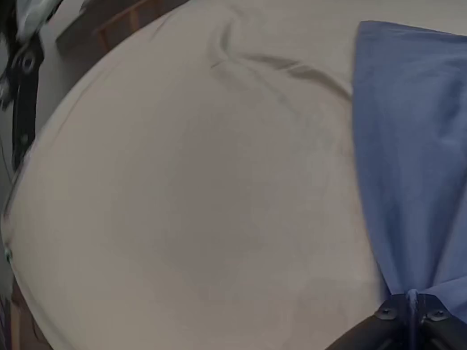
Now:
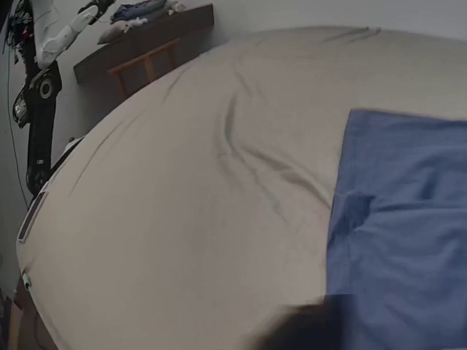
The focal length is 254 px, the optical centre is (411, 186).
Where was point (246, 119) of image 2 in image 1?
[244, 35]
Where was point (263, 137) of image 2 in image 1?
[265, 46]
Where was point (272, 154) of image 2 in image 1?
[275, 57]
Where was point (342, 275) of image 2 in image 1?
[369, 158]
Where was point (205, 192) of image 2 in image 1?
[197, 97]
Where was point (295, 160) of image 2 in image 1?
[302, 59]
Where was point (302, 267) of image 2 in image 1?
[317, 153]
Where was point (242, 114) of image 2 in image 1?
[240, 32]
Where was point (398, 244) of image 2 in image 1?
[431, 130]
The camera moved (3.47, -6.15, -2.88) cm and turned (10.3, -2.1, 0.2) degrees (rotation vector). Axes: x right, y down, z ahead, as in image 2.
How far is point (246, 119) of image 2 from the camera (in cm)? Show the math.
In image 1: (244, 35)
Lens distortion: too large to triangulate
Estimated depth ≈ 36.6 cm
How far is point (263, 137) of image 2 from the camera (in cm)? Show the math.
In image 1: (265, 46)
Lens distortion: too large to triangulate
Estimated depth ≈ 33.3 cm
